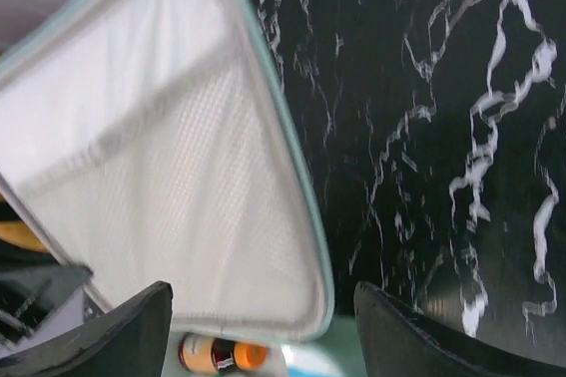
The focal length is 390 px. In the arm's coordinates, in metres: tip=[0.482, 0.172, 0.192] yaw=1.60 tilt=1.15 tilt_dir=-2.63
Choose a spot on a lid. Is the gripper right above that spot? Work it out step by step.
Lid: pixel (133, 132)
Spot straight below the gripper: (450, 278)
Error right in the image ≈ -0.112 m
Error up in the image ≈ 0.090 m
Image right, in the arm's axes = (cos(yaw), sin(yaw)) = (cos(1.60), sin(1.60)) = (-0.029, 1.000)
Image up, in the arm's axes = (-sin(yaw), cos(yaw)) = (-1.000, -0.029)
Move = error right · image right + error up · image up = -0.112 · (-0.029, 1.000) + 0.090 · (-1.000, -0.029) = (-0.087, -0.115) m
Target = tip + move = (0.482, 0.172) + (-0.087, -0.115) = (0.395, 0.057) m
Length of the move = √((-0.087)² + (-0.115)²) = 0.144 m
Lined up (within 0.02 m)? 0.144 ≥ 0.02, so no
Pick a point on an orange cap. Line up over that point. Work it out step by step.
Orange cap: pixel (251, 356)
Spot straight below the gripper: (450, 278)
Error right in the image ≈ -0.171 m
Error up in the image ≈ -0.074 m
Image right, in the arm's axes = (cos(yaw), sin(yaw)) = (cos(1.60), sin(1.60)) = (-0.029, 1.000)
Image up, in the arm's axes = (-sin(yaw), cos(yaw)) = (-1.000, -0.029)
Move = error right · image right + error up · image up = -0.171 · (-0.029, 1.000) + (-0.074) · (-1.000, -0.029) = (0.079, -0.169) m
Target = tip + move = (0.482, 0.172) + (0.079, -0.169) = (0.561, 0.003) m
Length of the move = √(0.079² + (-0.169)²) = 0.187 m
Lined up to begin with (within 0.02 m)? 0.187 ≥ 0.02, so no
